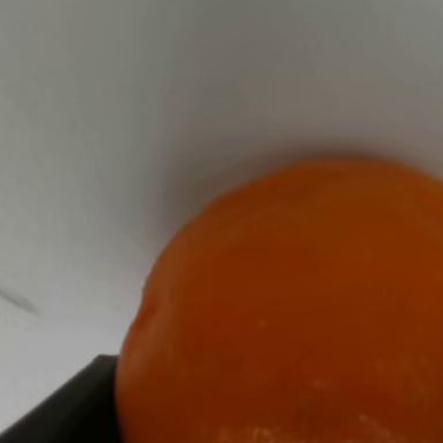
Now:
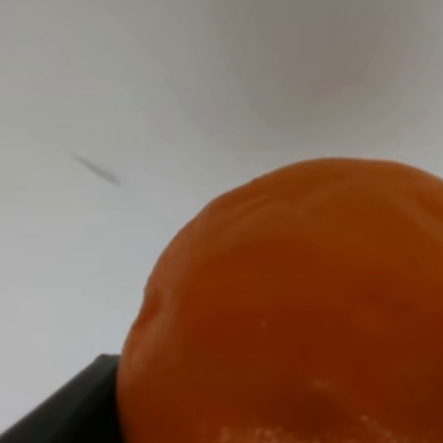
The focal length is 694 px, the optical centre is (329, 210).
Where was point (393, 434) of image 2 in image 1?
moved
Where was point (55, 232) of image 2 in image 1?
out of view
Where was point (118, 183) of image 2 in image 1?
[28, 299]
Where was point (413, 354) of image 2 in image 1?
moved
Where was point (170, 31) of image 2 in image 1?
[69, 99]
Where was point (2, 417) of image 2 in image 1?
out of view
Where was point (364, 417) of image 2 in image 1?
moved
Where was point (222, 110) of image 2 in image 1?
[151, 201]
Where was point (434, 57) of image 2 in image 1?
[430, 119]
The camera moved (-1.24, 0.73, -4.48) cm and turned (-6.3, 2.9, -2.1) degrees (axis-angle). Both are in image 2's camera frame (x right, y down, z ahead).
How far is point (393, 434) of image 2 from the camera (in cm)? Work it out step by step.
Same point in image 1: it moved, so can't triangulate
Estimated depth ≈ 8.2 cm
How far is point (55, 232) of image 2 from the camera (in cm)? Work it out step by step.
Same point in image 1: out of view, so can't triangulate
Estimated depth ≈ 19.2 cm
